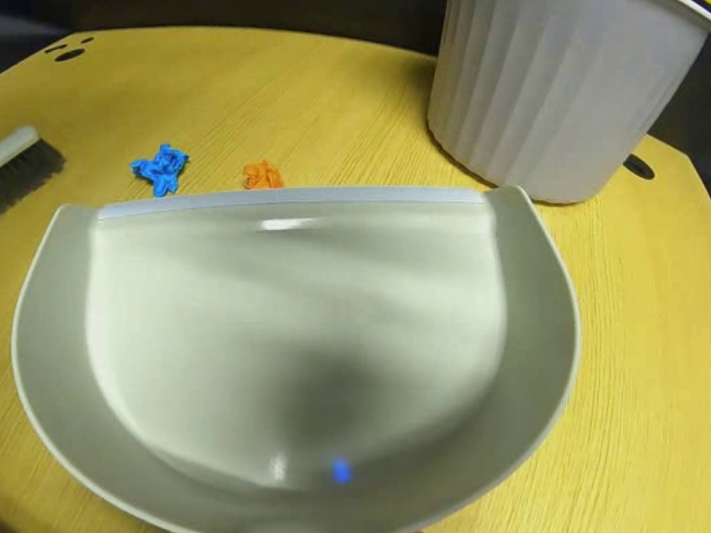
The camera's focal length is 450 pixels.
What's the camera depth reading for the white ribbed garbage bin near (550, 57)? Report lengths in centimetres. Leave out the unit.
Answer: 19.2
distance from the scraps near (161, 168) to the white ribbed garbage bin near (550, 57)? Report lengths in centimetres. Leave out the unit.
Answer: 24.9
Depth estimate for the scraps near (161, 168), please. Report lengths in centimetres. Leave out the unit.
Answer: 26.3
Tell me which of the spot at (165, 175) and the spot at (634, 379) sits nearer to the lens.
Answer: spot at (634, 379)
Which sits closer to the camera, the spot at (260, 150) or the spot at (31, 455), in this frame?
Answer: spot at (31, 455)
